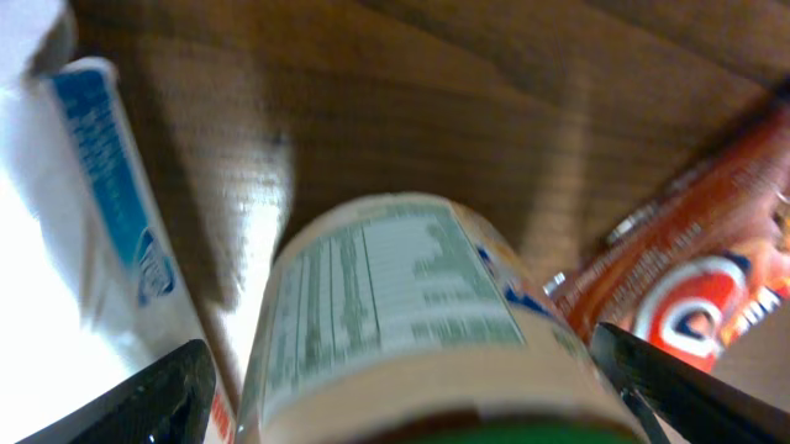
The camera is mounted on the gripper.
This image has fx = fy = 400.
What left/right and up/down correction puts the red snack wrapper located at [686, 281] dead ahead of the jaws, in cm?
7.2 right and 1.8 up
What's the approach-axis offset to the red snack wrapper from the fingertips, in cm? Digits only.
1.0
